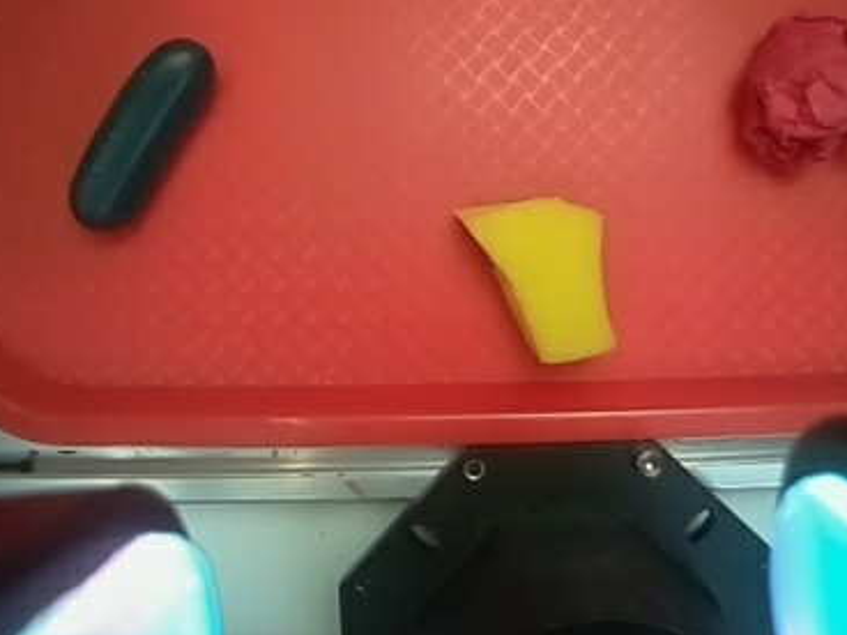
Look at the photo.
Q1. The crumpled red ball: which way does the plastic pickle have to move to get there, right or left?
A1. right

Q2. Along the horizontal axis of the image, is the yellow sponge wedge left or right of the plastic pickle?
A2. right

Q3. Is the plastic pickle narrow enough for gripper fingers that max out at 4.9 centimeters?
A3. yes

